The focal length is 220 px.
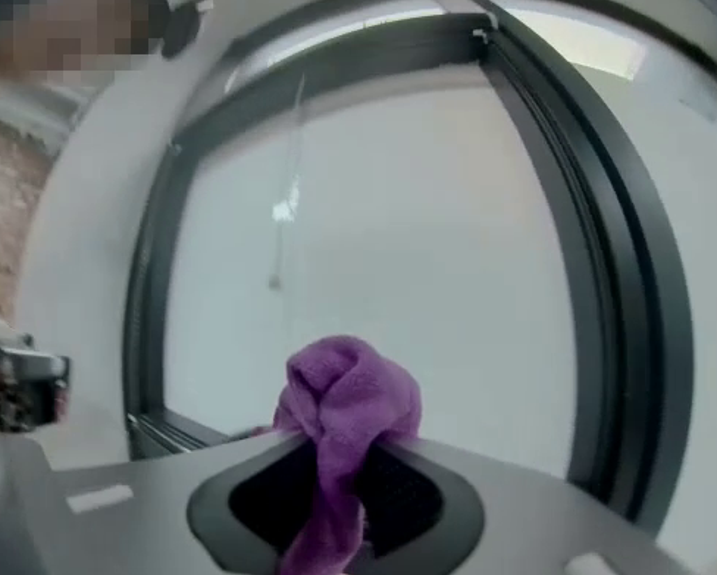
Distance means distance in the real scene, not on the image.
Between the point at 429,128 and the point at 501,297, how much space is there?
29.6 cm

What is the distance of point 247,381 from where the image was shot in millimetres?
343

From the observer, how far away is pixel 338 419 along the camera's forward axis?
3.05 inches

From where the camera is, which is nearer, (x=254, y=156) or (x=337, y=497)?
(x=337, y=497)

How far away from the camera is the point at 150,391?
0.373 metres

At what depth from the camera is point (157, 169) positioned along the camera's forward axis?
18.70 inches

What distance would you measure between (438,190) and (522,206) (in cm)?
11.9

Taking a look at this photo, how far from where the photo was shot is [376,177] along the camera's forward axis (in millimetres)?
348

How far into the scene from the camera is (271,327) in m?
0.351

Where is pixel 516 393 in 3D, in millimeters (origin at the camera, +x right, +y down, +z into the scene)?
(196, 122, 222)

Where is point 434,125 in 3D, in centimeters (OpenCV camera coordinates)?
(13.0, -27.6, 33.6)

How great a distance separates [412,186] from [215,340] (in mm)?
454

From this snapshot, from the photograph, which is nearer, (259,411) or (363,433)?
(363,433)

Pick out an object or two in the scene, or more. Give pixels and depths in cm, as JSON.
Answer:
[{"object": "cloth", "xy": [343, 402], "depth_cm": 8.1}]

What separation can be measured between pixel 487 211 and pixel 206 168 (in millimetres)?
698

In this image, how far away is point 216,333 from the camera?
39.0 centimetres

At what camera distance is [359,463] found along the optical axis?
0.073 metres
